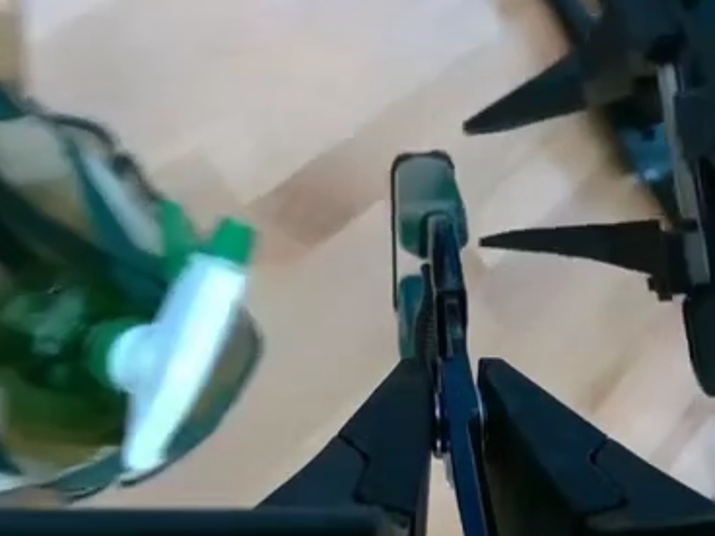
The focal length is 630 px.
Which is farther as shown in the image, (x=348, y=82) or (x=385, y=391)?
(x=348, y=82)

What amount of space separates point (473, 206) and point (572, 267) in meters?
0.108

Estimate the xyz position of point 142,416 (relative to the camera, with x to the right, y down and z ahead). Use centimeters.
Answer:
(-7.5, 5.2, 22.5)

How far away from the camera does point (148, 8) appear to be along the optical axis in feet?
1.272

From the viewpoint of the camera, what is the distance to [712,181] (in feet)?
0.723

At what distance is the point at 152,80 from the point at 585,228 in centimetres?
27.2

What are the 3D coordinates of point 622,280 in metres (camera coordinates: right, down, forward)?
(0.232, 0.011, 0.538)

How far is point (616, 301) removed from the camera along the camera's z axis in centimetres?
53.3

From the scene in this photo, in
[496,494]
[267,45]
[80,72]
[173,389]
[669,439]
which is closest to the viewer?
[496,494]

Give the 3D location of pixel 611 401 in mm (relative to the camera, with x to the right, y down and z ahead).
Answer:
(216, 113, 521)

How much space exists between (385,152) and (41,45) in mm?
220

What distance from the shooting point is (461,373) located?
0.100 meters

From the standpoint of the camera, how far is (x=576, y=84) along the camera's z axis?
249mm

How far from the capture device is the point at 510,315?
484 mm

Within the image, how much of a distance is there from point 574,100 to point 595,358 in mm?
322

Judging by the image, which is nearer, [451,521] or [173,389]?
[173,389]

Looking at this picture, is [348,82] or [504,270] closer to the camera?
[348,82]

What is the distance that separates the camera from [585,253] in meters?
0.248

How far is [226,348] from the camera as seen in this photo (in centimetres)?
23.7

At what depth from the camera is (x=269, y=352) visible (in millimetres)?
404

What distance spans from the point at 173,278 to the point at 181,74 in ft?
0.645

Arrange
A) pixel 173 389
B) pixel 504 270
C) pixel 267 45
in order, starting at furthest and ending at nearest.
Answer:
pixel 504 270 > pixel 267 45 > pixel 173 389

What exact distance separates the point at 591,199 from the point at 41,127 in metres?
0.427
